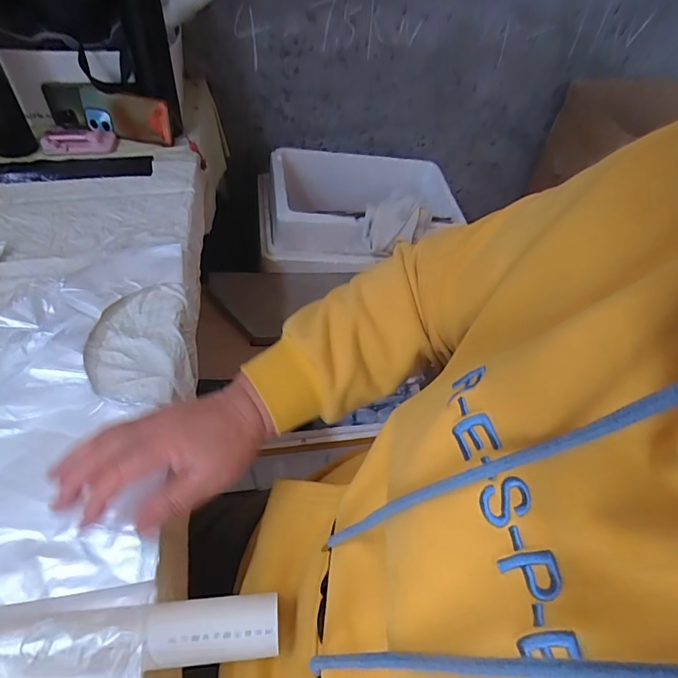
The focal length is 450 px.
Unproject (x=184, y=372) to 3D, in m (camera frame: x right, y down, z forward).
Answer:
(-0.167, 0.036, 0.483)

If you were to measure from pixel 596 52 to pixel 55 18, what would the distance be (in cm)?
110.6

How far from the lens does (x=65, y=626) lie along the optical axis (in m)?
0.30

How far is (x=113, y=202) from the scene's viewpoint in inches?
25.23

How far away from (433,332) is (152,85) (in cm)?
68.3

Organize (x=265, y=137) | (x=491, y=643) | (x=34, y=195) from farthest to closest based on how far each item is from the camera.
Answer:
(x=265, y=137) → (x=34, y=195) → (x=491, y=643)

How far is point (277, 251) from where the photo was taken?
3.065ft

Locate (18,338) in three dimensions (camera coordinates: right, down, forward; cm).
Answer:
(-32.8, -0.1, 45.9)

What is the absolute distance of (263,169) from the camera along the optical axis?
1174 mm

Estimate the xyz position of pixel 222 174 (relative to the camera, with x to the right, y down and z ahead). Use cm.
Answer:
(-26.7, -37.7, 102.5)

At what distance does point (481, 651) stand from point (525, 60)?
1.18 m

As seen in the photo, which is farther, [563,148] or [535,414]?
[563,148]

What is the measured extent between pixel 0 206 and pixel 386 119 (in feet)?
2.92

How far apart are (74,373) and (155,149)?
44.7cm

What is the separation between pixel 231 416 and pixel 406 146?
1095 mm

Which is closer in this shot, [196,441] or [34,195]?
[196,441]

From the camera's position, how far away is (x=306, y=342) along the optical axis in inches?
14.50

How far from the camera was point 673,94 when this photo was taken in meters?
1.09

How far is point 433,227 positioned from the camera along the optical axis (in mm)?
972

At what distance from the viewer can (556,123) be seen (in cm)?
112.6

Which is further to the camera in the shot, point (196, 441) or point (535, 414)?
point (196, 441)

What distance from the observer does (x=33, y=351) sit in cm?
45.3

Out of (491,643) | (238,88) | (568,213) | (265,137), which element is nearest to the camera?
(491,643)
